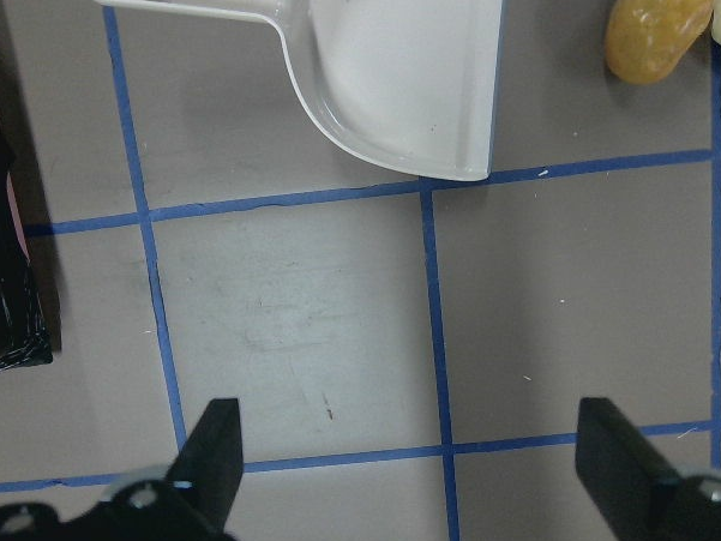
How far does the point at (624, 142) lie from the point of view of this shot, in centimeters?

45.4 cm

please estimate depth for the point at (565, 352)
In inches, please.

19.1 in

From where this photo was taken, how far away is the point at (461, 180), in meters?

0.451 m

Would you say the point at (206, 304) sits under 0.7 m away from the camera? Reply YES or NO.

YES

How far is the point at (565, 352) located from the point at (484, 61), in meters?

0.253 m

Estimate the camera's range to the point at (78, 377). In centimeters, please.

50.4 cm

